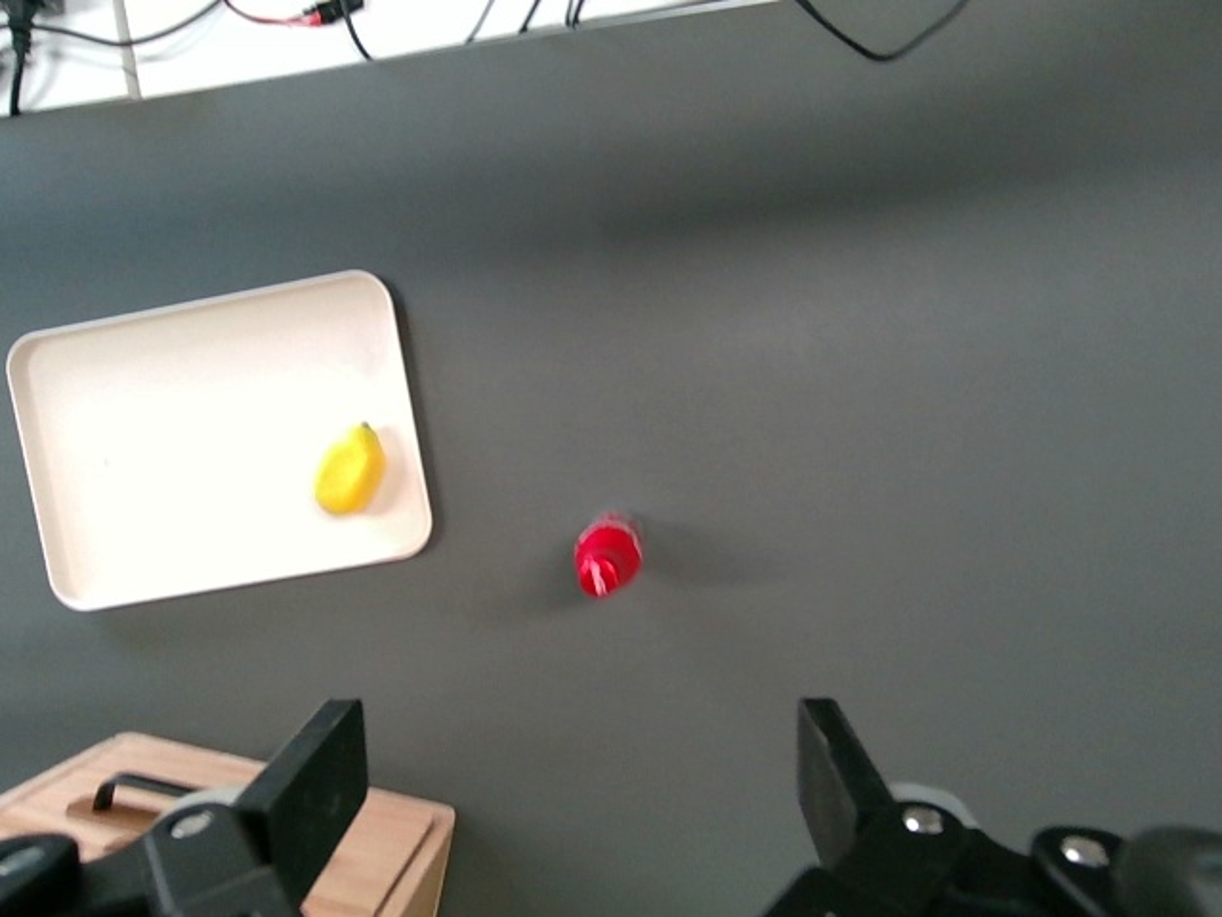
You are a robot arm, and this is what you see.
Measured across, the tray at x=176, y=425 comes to 0.37 m.
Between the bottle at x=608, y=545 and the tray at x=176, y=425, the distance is 0.43 m.
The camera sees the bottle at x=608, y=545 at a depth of 0.59 m.
